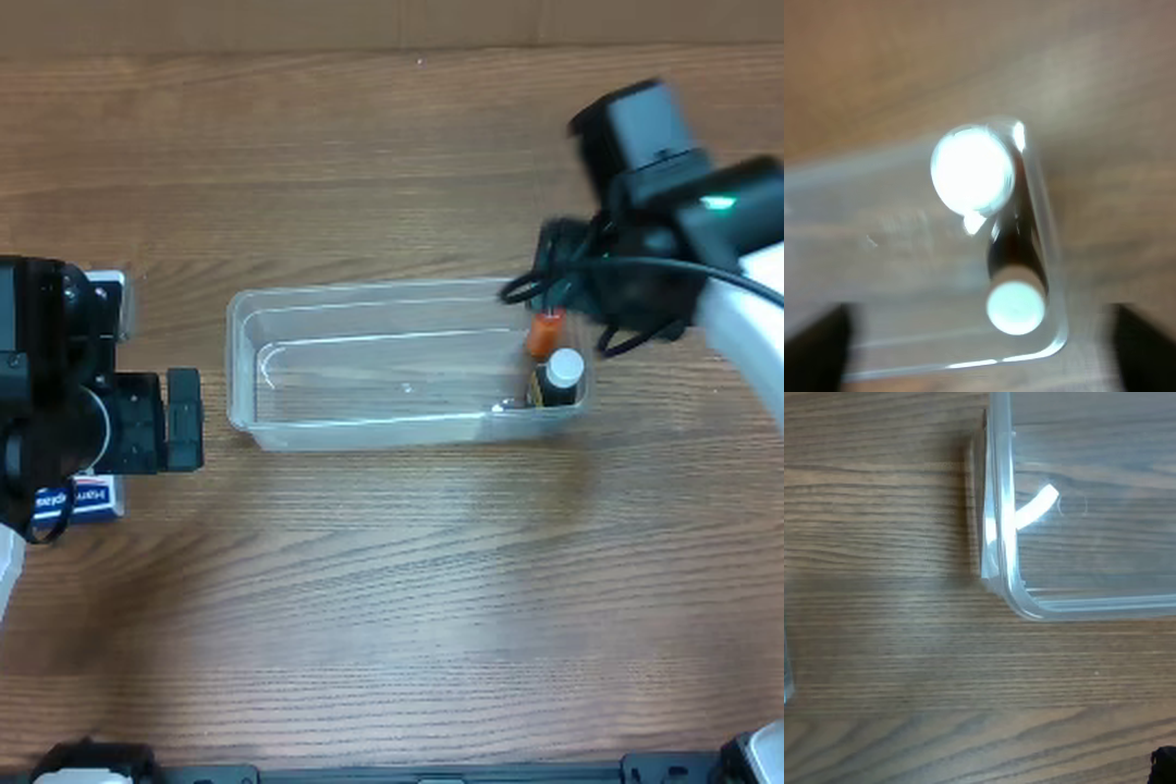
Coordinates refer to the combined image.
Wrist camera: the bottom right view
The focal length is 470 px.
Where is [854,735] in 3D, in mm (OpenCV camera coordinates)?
(-80, 95, 288)

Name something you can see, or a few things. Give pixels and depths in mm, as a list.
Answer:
- container (1153, 498): 334 mm

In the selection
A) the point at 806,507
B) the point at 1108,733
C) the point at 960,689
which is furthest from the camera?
the point at 1108,733

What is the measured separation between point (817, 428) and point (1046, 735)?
9.83 inches

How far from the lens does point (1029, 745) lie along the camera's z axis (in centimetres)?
31.4

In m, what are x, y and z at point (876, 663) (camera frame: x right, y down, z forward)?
(-0.067, 0.048, 0.291)

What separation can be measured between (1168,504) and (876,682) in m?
0.23

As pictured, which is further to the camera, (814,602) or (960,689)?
(960,689)

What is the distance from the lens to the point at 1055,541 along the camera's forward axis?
318 millimetres

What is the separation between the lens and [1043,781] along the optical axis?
0.32 metres

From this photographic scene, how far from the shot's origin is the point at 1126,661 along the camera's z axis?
1.081ft

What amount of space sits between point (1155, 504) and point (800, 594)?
0.803 feet

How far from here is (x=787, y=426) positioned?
11.01 inches

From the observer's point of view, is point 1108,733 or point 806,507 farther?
point 1108,733

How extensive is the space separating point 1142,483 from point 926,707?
0.21 m

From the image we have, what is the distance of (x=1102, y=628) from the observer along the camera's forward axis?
32.6 centimetres

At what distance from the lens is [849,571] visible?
0.944 ft

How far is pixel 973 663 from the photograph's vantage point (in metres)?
0.30
